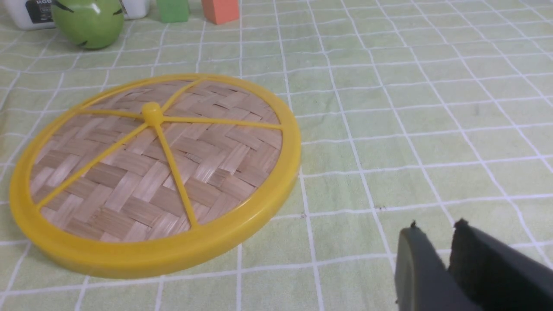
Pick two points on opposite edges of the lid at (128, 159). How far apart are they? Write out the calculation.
Real size ≈ 22.1 cm
Opposite edges: (22, 156), (298, 165)
Apparent size = √((298 − 22)² + (165 − 156)²) = 276 px
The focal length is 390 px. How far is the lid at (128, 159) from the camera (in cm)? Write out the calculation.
Distance from the camera = focal length × real size / apparent size = 390 × 22.1 / 276 = 31.2 cm
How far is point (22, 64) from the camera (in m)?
0.465
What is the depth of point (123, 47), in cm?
48.6
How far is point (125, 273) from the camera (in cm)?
24.5
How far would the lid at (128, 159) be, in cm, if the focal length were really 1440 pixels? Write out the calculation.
Distance from the camera = focal length × real size / apparent size = 1440 × 22.1 / 276 = 115.3 cm
